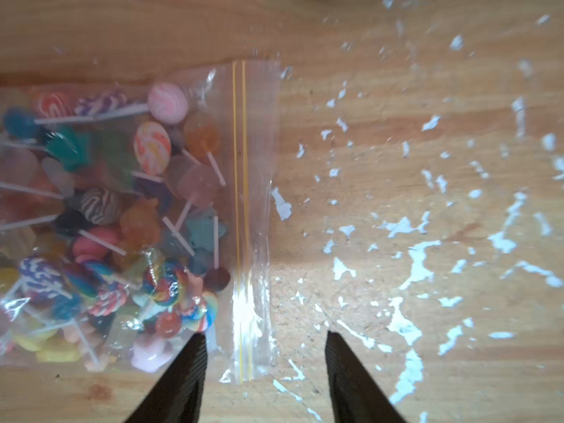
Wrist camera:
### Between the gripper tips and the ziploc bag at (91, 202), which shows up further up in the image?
The ziploc bag at (91, 202).

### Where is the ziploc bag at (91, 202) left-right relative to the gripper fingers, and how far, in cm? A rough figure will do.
Left: 11 centimeters.

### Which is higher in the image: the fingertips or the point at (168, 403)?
The fingertips.

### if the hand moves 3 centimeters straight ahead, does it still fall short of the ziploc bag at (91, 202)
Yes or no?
Yes.

